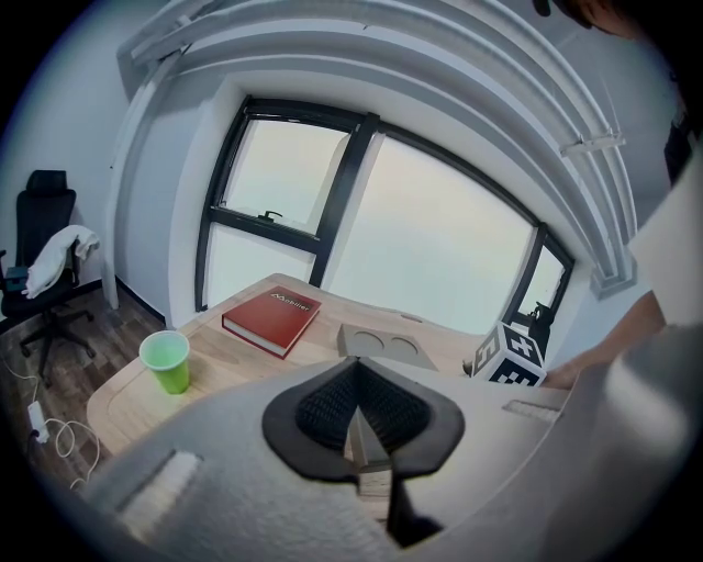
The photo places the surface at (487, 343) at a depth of 0.171 meters.
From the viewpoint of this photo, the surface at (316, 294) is 0.680 meters away.
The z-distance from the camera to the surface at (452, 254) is 1.053 meters.
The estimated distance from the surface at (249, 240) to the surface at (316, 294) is 0.713 meters.
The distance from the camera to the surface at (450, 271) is 1.084 meters.
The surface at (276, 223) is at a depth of 0.989 meters.
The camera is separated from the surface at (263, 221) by 0.964 meters.
